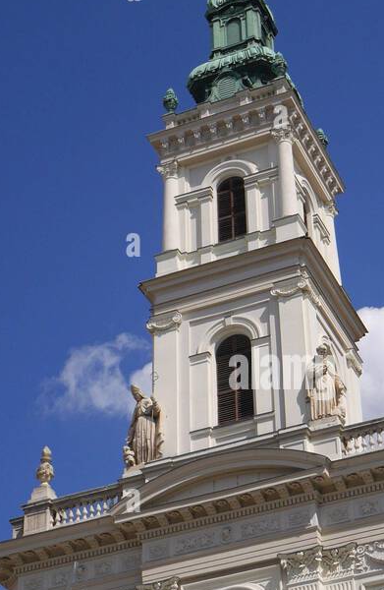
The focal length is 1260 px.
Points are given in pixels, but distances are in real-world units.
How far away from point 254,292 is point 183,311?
2309mm

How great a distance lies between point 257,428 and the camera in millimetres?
34425

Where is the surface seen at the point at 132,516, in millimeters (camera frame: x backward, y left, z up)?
(-32505, 1564, -5723)

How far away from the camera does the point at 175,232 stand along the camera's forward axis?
40.1 metres

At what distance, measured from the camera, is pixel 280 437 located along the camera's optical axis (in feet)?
107

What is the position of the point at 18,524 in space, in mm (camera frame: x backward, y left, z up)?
(-34441, 4750, -6254)

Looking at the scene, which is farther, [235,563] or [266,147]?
[266,147]

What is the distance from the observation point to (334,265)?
1655 inches

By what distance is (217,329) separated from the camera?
37.2 meters

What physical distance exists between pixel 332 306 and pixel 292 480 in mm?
9499

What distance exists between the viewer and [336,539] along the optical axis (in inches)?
1200

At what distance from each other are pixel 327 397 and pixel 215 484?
389cm

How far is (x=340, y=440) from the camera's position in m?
32.0

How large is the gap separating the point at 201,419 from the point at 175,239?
6793 mm

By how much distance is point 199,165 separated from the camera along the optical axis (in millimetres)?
41759

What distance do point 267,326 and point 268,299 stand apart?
943 millimetres

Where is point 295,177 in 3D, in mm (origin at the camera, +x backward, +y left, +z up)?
(-40145, -3254, 3676)

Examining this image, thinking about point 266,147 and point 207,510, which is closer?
point 207,510

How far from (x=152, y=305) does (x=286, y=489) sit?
9472mm

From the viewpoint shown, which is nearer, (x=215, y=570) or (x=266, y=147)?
(x=215, y=570)

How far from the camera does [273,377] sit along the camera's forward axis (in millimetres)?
35249
